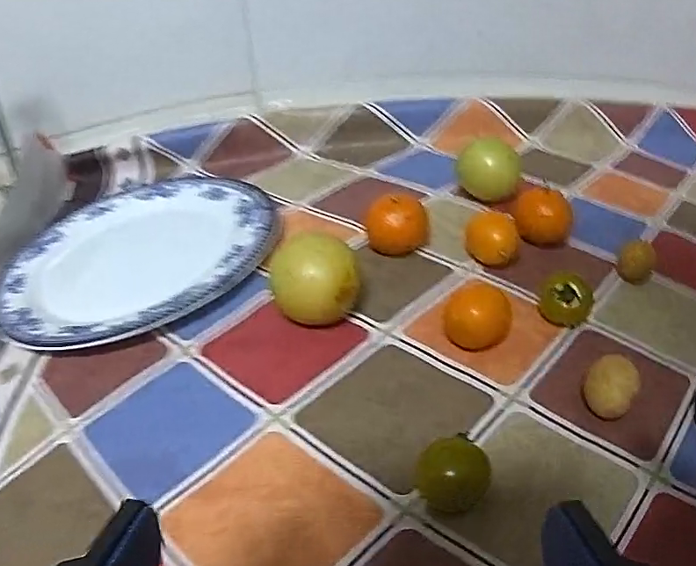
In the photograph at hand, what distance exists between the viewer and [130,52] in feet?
1.515

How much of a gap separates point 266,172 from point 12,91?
0.958 ft

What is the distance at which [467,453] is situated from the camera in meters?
0.190

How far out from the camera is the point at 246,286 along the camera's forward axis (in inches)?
13.05

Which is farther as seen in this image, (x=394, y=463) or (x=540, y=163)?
(x=540, y=163)

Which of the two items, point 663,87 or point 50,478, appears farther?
point 663,87

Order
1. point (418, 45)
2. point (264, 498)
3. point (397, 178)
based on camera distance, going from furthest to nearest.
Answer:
1. point (418, 45)
2. point (397, 178)
3. point (264, 498)

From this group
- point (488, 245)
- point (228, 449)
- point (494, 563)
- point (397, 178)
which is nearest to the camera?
point (494, 563)

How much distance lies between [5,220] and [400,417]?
0.360 metres

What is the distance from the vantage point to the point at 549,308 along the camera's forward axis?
10.75 inches

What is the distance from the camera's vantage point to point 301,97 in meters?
0.509

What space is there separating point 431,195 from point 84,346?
272 mm

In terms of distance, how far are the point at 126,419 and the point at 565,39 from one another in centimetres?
52.4

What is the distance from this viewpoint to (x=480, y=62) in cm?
50.3

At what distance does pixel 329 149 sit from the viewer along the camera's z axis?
0.498m

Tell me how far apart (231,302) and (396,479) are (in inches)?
6.17

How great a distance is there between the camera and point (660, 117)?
19.60 inches

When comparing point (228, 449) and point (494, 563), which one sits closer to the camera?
point (494, 563)

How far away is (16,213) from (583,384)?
43.7 cm

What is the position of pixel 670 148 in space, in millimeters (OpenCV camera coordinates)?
(338, -154, 490)

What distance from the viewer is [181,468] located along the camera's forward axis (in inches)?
8.66

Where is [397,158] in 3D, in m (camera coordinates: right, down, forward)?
(0.044, -0.113, 0.481)

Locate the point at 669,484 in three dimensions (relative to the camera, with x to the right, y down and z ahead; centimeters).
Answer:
(13.9, 8.2, 19.0)
